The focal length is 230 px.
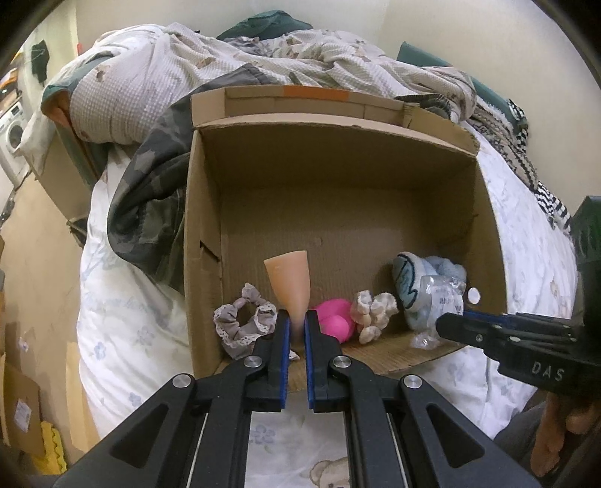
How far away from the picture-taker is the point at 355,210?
25.8 cm

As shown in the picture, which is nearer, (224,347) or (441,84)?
(224,347)

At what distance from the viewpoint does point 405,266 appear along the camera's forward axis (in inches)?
8.53

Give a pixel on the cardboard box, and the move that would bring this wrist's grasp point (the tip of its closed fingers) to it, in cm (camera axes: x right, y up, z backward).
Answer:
(338, 210), offset (4.6, 8.6, -12.5)

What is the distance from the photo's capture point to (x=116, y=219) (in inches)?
7.12

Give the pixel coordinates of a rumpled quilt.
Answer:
(266,56)

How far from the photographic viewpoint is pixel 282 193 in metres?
0.250

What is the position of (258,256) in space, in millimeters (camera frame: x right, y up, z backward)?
(-39, -1, -232)

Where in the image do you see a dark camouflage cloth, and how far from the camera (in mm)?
(146, 210), 214 mm

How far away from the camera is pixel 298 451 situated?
6.22 inches

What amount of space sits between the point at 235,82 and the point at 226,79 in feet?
0.072

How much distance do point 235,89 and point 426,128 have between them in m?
0.279

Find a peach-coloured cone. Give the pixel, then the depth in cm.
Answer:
(289,285), 11.5 cm

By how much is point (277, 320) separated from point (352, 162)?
0.559 ft

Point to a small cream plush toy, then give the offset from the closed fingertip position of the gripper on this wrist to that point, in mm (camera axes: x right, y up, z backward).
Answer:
(372, 312), offset (67, -16, -67)

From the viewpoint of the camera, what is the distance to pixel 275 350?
0.086 m

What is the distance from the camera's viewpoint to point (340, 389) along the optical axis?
0.068m

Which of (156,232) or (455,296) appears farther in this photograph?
(156,232)

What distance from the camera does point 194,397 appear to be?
60mm

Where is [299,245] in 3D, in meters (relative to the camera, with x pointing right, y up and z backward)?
(0.002, 0.010, -0.240)

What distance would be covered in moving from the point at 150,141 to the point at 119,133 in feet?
0.501

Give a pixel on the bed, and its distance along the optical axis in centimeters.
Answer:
[124, 312], 19.7 centimeters

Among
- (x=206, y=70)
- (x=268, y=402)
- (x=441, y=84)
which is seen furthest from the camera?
(x=441, y=84)
